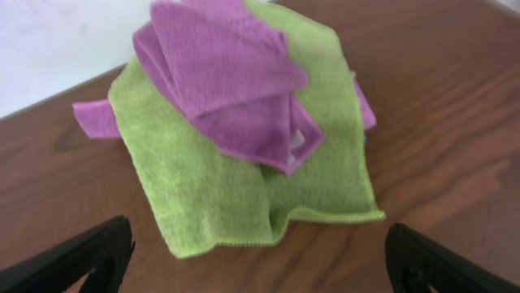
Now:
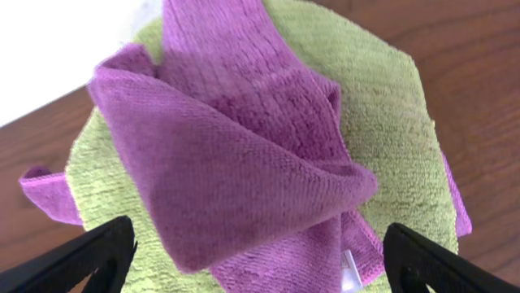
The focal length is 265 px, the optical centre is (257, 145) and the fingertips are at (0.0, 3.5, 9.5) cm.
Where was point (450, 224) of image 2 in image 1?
[356, 106]
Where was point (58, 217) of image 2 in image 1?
[96, 132]
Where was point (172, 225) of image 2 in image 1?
[188, 79]
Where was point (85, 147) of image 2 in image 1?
[122, 81]
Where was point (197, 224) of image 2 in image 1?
[202, 79]
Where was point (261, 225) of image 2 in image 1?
[239, 82]
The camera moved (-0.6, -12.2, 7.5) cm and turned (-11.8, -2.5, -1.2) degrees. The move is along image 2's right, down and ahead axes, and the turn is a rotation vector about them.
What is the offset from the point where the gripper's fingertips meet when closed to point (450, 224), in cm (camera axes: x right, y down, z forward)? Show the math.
Match in image 1: (356, 106)
Lens distortion: small
Corrected for the turn = (356, 106) rotated by (11.8, 2.5, 1.2) degrees = (377, 49)
Disparity in y = 49 - 224 = -175 px
Pixels from centre = 49 - 145 = -96 px
Depth = (focal length × move down - pixels from centre × move ahead) / disparity = (265 × (-12.2) - (-96) × 7.5) / (-175) = (-3233 - (-720)) / (-175) = -2513 / (-175) = 14.4 cm
Right of the camera ≈ 10.7 cm
Down from the camera ≈ 4.3 cm
Offset = (right, down, depth) - fingertips = (10.7, 4.3, 14.4) - (0.0, 3.5, 9.5) = (10.7, 0.8, 4.9) cm
Is that point where the fingertips would close? no
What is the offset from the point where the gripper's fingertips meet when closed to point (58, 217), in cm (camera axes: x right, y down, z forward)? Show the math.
Match in image 1: (96, 132)
Lens distortion: small
Corrected for the turn = (96, 132) rotated by (11.8, 2.5, 1.2) degrees = (107, 74)
Disparity in y = 74 - 217 = -143 px
Pixels from centre = 74 - 145 = -71 px
Depth = (focal length × move down - pixels from centre × move ahead) / disparity = (265 × (-12.2) - (-71) × 7.5) / (-143) = (-3233 - (-532.5)) / (-143) = -2700.5 / (-143) = 18.9 cm
Right of the camera ≈ -14.5 cm
Down from the camera ≈ 5.2 cm
Offset = (right, down, depth) - fingertips = (-14.5, 5.2, 18.9) - (0.0, 3.5, 9.5) = (-14.5, 1.7, 9.4) cm
Is that point where the fingertips would close? no
